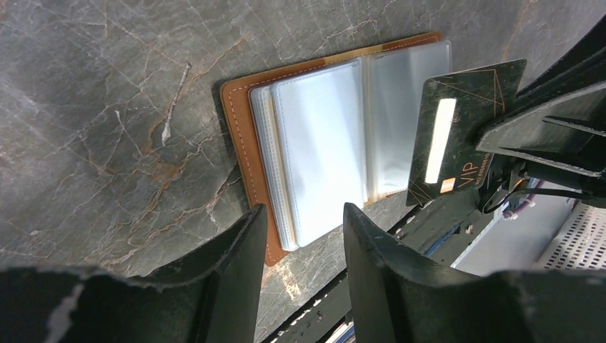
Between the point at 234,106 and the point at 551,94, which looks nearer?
the point at 234,106

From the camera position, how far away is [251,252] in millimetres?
103

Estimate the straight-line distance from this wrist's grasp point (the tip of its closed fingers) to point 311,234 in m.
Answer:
0.034

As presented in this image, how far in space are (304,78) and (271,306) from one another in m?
0.142

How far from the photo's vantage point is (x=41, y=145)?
0.344ft

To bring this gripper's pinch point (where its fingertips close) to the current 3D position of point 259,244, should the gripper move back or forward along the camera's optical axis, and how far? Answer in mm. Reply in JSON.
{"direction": "back", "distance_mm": 30}

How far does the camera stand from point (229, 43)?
0.131 metres

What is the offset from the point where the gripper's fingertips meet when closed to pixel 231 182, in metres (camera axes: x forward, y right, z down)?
(0.004, -0.036, -0.014)

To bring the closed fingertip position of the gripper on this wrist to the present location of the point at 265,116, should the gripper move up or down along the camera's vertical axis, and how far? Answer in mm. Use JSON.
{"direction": "up", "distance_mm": 43}

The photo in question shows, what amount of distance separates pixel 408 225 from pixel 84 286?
264 mm

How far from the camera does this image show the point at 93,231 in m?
0.123

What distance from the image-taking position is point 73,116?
0.107 m

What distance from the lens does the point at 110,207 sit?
12.4cm

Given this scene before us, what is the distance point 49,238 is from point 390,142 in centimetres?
17.7

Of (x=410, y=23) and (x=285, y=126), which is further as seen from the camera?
(x=410, y=23)

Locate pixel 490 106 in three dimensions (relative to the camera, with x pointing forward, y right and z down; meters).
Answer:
(0.158, 0.094, -0.034)

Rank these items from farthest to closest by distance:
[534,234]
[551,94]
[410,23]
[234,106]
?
[534,234] > [410,23] > [551,94] > [234,106]

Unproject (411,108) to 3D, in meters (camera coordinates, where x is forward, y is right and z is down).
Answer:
(0.196, 0.066, -0.041)

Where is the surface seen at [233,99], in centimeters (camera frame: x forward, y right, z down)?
(13.3, -3.2, -3.1)

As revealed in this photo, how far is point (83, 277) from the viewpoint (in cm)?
3.3

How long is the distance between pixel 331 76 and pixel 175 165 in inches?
3.37

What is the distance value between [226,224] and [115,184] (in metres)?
0.055

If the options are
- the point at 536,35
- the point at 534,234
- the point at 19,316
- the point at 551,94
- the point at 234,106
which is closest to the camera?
the point at 19,316

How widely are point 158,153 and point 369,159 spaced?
120 mm

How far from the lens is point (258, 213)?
129 mm

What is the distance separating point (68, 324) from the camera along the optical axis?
0.031m

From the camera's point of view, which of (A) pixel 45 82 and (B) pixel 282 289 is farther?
(B) pixel 282 289
